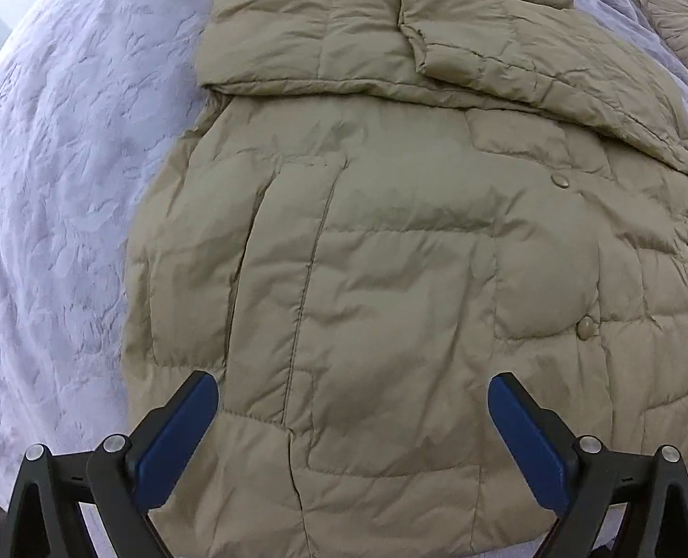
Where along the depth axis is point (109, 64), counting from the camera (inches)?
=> 8.3 inches
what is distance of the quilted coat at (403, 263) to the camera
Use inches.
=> 6.6 inches
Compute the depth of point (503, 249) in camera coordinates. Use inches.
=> 6.7 inches
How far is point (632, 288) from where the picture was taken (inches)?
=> 6.8 inches
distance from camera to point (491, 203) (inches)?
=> 6.9 inches
